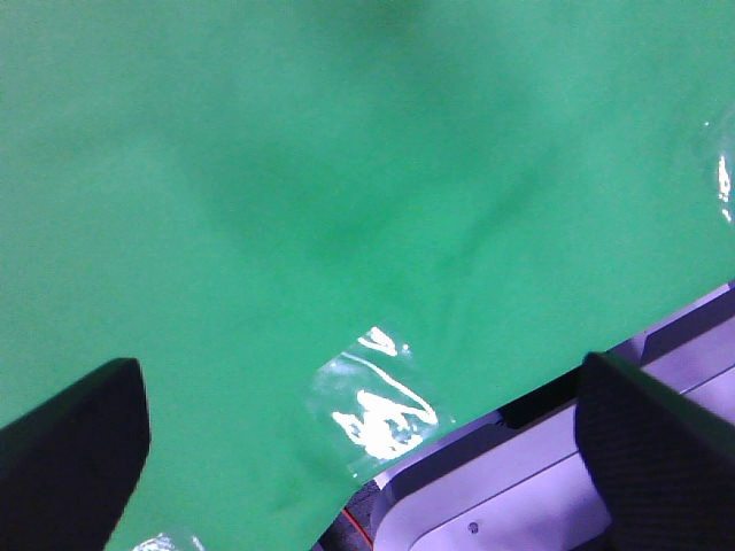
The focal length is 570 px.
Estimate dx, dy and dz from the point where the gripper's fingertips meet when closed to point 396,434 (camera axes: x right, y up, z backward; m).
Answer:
(0.016, -0.061, -0.167)

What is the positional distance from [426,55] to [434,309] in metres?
0.118

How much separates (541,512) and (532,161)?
14.92 inches

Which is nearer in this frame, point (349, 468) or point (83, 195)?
point (83, 195)

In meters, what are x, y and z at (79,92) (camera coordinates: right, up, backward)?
(-0.124, 0.069, -0.248)

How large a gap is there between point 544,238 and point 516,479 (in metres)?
0.320

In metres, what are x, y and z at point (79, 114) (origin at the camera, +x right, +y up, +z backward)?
(-0.125, 0.060, -0.250)

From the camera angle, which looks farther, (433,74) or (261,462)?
(261,462)

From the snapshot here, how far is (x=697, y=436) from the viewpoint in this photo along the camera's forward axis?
85 millimetres

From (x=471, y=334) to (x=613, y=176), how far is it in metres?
0.100

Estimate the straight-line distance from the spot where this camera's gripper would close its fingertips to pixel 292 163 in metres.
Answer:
0.159

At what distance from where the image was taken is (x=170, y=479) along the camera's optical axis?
0.286 m

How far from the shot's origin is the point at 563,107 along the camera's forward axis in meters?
0.259

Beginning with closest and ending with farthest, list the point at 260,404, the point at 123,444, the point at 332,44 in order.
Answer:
the point at 123,444, the point at 332,44, the point at 260,404

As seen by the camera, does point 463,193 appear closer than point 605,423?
No

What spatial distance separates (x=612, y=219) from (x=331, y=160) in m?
0.136

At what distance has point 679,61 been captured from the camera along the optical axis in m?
0.258

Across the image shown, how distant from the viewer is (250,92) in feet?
0.824

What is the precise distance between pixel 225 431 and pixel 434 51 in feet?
0.676

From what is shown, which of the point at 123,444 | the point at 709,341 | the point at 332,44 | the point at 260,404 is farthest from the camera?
the point at 709,341

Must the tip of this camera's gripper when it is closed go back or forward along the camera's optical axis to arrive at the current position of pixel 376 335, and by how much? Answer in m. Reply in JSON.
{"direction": "forward", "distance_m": 0.156}

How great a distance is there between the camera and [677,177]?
0.882 feet

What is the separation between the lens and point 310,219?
264 mm

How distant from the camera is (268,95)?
0.825 ft

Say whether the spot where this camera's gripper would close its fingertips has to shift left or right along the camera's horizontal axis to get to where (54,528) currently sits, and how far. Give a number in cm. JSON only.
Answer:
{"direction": "left", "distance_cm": 4.7}

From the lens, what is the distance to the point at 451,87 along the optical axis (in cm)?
25.5

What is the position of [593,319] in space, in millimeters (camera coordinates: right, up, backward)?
(112, -34, -281)
